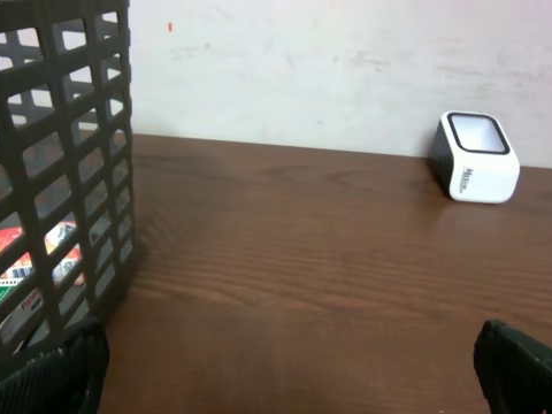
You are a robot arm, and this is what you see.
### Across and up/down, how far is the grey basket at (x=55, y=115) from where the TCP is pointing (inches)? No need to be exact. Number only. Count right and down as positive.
[-4, -1]

